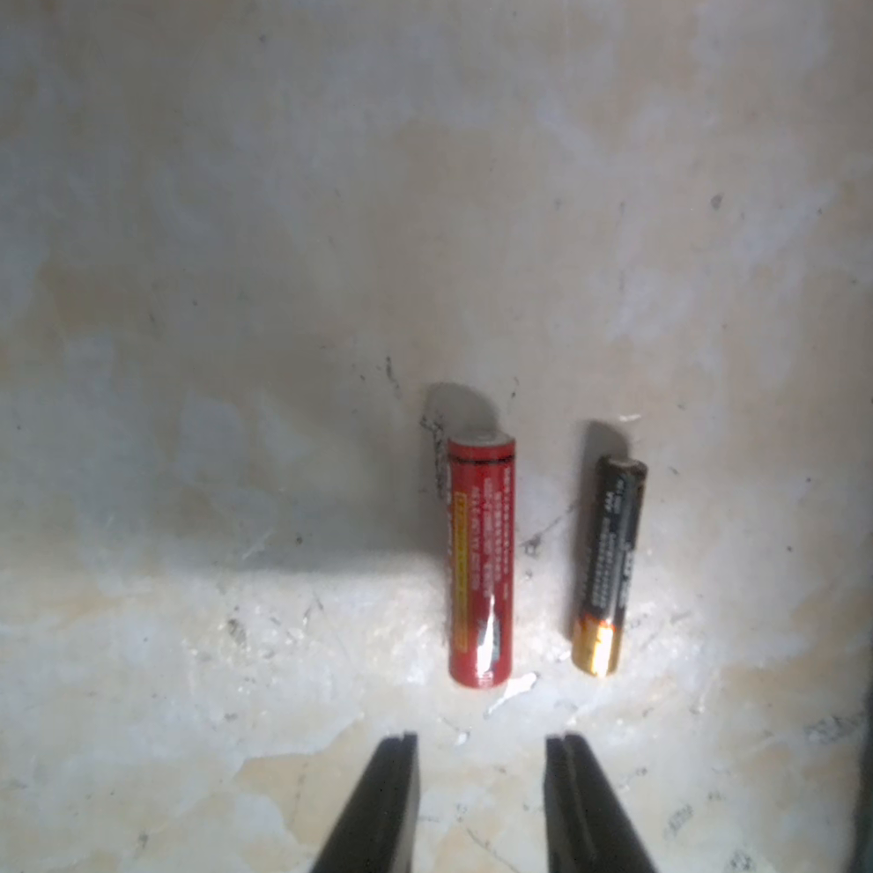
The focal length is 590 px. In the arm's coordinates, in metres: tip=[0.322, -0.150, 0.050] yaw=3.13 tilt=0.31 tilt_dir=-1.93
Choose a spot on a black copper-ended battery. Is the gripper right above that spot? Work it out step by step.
Black copper-ended battery: at (609, 565)
Going straight down, the gripper lands at: (485, 677)
Offset right in the picture: about 0.026 m
Offset up in the picture: about 0.020 m
Picture right, in the arm's axes = (cos(yaw), sin(yaw)) = (cos(3.13), sin(3.13)) = (-1.000, 0.012)
Picture up, in the arm's axes = (-sin(yaw), cos(yaw)) = (-0.012, -1.000)
Move = offset right * picture right + offset up * picture up = 0.026 * (-1.000, 0.012) + 0.020 * (-0.012, -1.000) = (-0.026, -0.020) m
Goal = tip + move = (0.322, -0.150) + (-0.026, -0.020) = (0.296, -0.170) m
Length of the move = sqrt((-0.026)^2 + (-0.020)^2) = 0.033 m
Lined up (within 0.02 m)? 0.033 >= 0.02, so no
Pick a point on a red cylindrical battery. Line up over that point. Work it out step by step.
Red cylindrical battery: at (482, 562)
Going straight down, the gripper lands at: (485, 677)
Offset right in the picture: about 0.000 m
Offset up in the picture: about 0.023 m
Picture right, in the arm's axes = (cos(yaw), sin(yaw)) = (cos(3.13), sin(3.13)) = (-1.000, 0.012)
Picture up, in the arm's axes = (-sin(yaw), cos(yaw)) = (-0.012, -1.000)
Move = offset right * picture right + offset up * picture up = 0.000 * (-1.000, 0.012) + 0.023 * (-0.012, -1.000) = (0.000, -0.023) m
Goal = tip + move = (0.322, -0.150) + (0.000, -0.023) = (0.322, -0.173) m
Length of the move = sqrt(0.000^2 + (-0.023)^2) = 0.023 m
Already lined up (within 0.02 m)? 0.023 >= 0.02, so no
